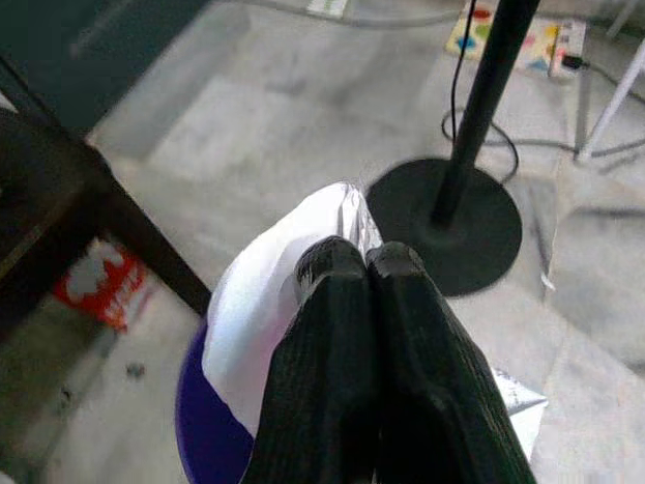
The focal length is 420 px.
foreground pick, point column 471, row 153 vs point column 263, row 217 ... point column 471, row 153
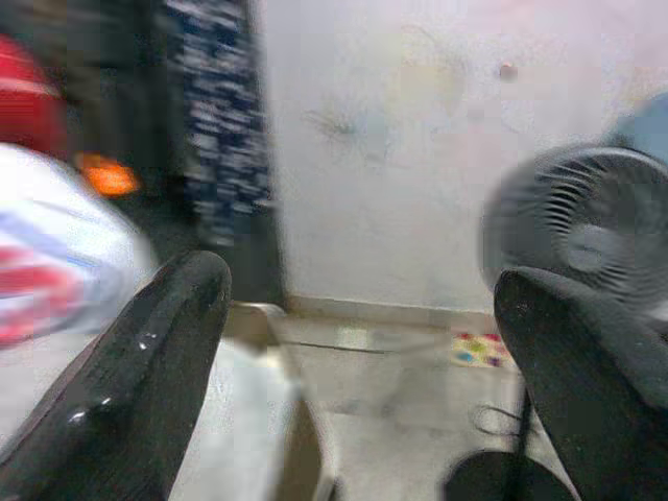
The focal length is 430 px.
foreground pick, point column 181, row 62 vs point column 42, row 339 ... point column 42, row 339
